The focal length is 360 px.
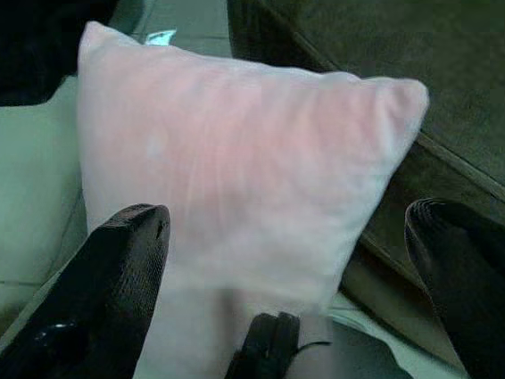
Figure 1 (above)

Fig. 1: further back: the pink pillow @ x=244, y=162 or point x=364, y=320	Point x=364, y=320.
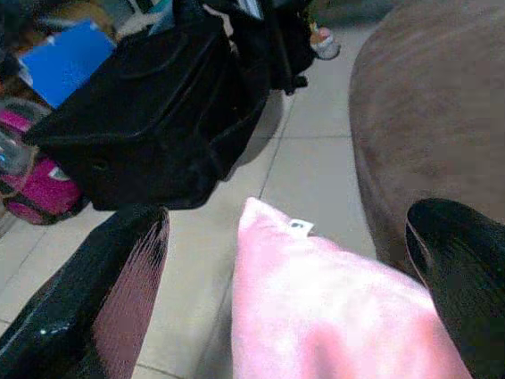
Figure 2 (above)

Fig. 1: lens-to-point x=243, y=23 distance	0.31 meters.
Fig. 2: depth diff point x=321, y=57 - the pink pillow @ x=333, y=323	0.82 meters.
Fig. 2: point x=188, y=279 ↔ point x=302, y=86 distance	0.61 meters.
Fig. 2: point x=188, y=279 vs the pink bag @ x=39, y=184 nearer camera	Point x=188, y=279.
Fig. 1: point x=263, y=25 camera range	0.27 meters.
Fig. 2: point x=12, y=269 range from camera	0.92 meters.
